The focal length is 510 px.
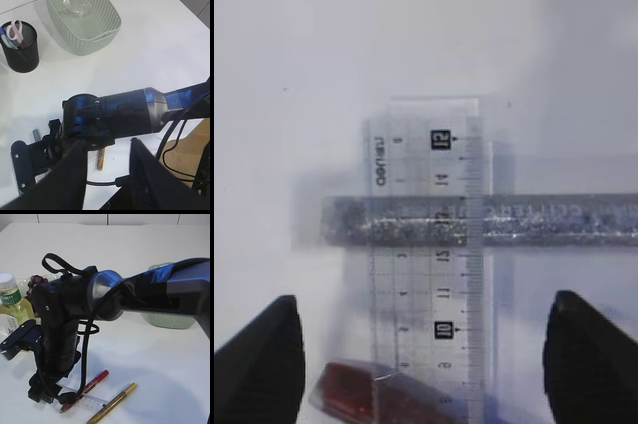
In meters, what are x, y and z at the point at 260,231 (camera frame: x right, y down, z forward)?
(-0.049, 0.006, 0.152)

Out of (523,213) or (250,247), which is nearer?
(523,213)

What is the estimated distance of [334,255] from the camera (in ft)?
0.494

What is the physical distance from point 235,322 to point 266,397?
0.069m

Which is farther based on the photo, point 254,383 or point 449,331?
point 449,331

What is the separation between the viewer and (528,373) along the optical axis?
15.1 cm

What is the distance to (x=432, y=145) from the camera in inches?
5.02

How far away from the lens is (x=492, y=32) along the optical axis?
5.30 inches

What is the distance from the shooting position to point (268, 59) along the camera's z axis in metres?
0.142

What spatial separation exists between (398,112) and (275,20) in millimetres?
42

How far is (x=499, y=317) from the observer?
0.149 m

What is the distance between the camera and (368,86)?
141 millimetres

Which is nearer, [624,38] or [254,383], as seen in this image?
[254,383]

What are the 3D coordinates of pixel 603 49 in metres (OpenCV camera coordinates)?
(0.046, -0.042, 0.133)

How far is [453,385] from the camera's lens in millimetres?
152

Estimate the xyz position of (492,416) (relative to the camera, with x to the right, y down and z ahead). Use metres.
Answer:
(0.020, 0.061, 0.155)

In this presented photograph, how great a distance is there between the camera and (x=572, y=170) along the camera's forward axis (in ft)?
0.455

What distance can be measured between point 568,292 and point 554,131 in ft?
0.146

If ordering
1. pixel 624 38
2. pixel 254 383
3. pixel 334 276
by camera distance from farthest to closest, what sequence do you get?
pixel 334 276 → pixel 624 38 → pixel 254 383

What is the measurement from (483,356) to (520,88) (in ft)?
0.254

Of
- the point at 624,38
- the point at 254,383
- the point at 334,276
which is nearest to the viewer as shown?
the point at 254,383

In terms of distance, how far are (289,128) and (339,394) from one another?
0.077m

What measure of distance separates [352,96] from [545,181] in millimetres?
58
